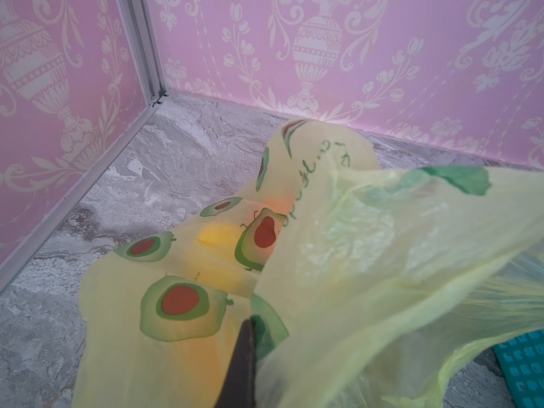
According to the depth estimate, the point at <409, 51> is 38.6cm from the camera.
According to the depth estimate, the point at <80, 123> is 33.8cm from the camera.
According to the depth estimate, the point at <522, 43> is 36.0cm from the camera.
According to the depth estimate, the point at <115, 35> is 37.1cm from the camera.
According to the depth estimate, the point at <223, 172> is 35.3cm from the camera.
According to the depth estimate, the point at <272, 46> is 40.9cm from the camera.
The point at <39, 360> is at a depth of 19.1cm.
